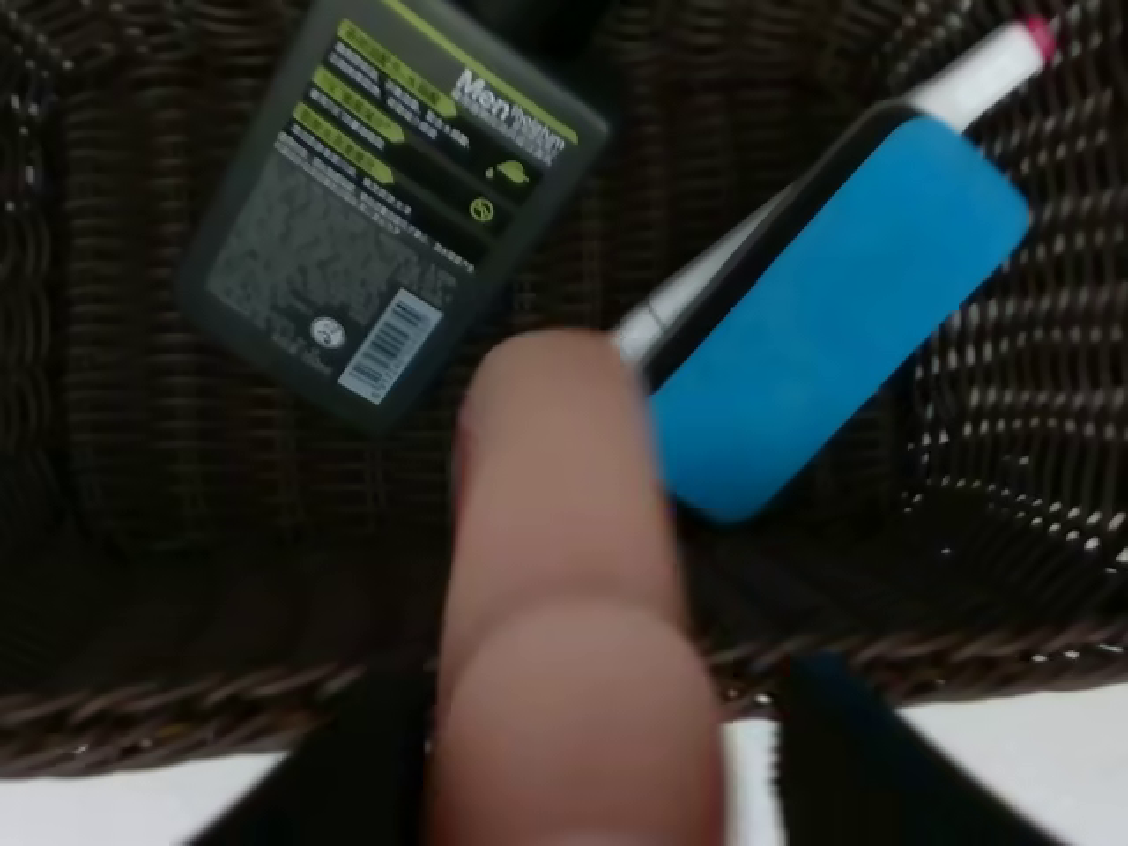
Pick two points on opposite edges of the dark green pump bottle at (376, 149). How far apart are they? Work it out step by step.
Actual size ~ 5.7 cm
Opposite edges: (272, 83), (532, 248)
Size in pixels = sqrt((532 - 272)**2 + (248 - 83)**2) = 308 px
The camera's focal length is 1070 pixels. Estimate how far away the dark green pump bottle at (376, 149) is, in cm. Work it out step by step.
Depth = focal length * actual size / size in pixels = 1070 * 5.7 / 308 = 19.8 cm
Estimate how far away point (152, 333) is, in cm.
27.4
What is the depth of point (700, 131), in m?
0.30
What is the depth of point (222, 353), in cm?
27.5
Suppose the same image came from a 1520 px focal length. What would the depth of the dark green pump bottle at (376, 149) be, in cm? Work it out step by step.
Depth = focal length * actual size / size in pixels = 1520 * 5.7 / 308 = 28.1 cm
